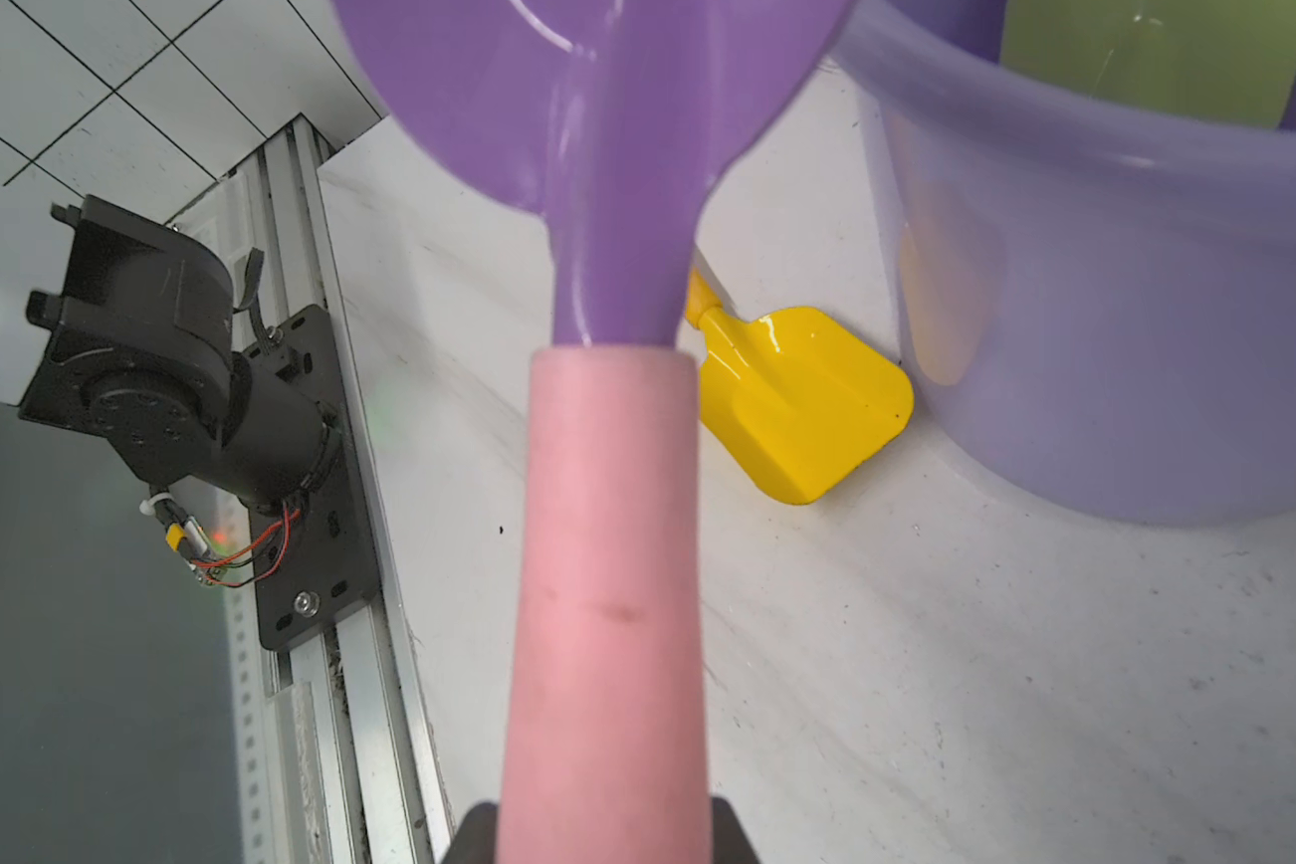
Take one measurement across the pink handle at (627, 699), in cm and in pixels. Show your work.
Real span: about 1.8 cm
Opposite edges: (512, 698), (703, 700)
Span in the image = sqrt((703 - 512)^2 + (700 - 698)^2) = 191 px
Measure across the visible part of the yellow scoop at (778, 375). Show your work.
Real span: about 6.9 cm
Opposite edges: (726, 447), (824, 314)
Span in the image = sqrt((824 - 726)^2 + (447 - 314)^2) = 165 px
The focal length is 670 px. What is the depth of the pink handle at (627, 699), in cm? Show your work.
Distance from the camera = focal length * real span / span in the image = 670 * 1.8 / 191 = 6.3 cm
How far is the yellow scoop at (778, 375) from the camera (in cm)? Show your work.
Distance from the camera = focal length * real span / span in the image = 670 * 6.9 / 165 = 28.0 cm
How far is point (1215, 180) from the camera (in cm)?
8.6
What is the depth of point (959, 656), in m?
0.23
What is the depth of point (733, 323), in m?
0.31
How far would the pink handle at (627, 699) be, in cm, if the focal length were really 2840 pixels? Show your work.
Distance from the camera = focal length * real span / span in the image = 2840 * 1.8 / 191 = 26.8 cm
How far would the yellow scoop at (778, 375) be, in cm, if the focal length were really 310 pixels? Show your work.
Distance from the camera = focal length * real span / span in the image = 310 * 6.9 / 165 = 13.0 cm
